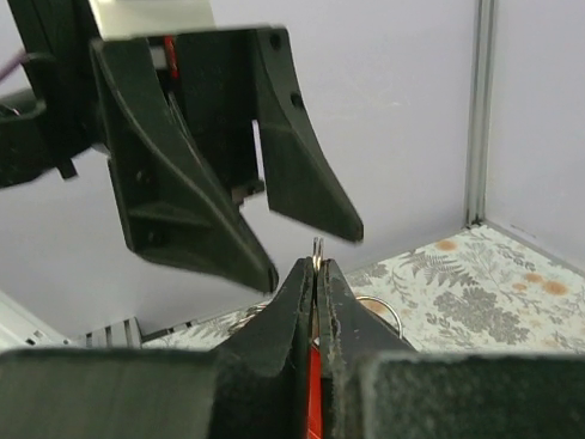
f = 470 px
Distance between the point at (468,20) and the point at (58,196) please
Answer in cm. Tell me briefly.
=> That's roughly 76 cm.
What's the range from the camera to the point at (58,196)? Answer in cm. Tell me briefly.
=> That's 70 cm.
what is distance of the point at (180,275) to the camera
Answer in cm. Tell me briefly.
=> The point at (180,275) sits about 82 cm away.
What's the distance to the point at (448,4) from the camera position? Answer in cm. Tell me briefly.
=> Depth: 81 cm.
